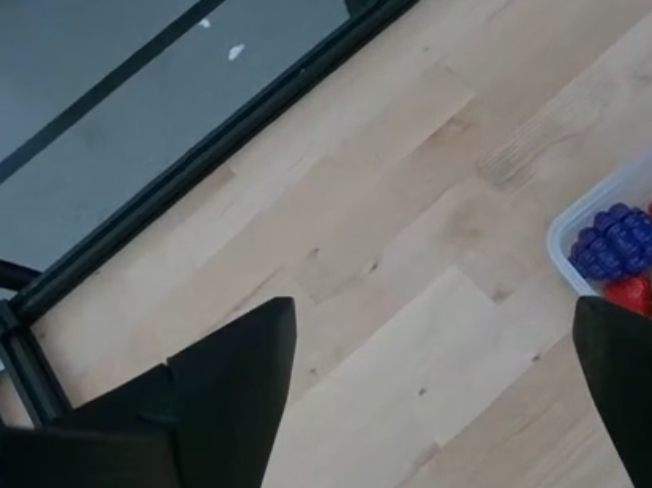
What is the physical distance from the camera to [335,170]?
1.442 ft

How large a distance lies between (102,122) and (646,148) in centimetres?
164.1

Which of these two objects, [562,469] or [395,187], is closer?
[562,469]

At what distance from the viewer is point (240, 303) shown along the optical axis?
0.430 metres

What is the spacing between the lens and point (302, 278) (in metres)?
0.420

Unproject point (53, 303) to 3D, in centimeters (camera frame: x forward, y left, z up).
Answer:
(47.7, 23.4, -5.1)

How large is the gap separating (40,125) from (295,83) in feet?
5.188

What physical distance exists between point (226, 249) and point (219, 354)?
1.225 feet

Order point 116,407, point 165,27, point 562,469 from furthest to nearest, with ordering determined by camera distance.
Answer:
point 165,27 → point 562,469 → point 116,407

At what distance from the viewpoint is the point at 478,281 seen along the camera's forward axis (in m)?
0.378

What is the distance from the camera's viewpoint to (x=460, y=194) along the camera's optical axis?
0.401m

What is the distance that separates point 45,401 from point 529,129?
442mm

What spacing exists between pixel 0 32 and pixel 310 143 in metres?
1.976

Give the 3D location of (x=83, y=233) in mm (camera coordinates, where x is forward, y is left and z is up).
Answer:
(1571, 690, 31)

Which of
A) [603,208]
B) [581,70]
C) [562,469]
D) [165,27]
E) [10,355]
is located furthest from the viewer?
[165,27]

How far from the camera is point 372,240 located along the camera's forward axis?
41.2cm

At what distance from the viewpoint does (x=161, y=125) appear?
1.611m

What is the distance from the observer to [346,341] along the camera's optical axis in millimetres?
395

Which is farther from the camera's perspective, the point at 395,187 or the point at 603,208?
the point at 395,187

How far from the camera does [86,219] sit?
5.201 ft

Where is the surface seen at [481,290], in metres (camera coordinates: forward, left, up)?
(0.375, -0.117, -0.035)

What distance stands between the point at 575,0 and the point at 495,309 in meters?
0.283

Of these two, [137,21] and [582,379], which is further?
[137,21]
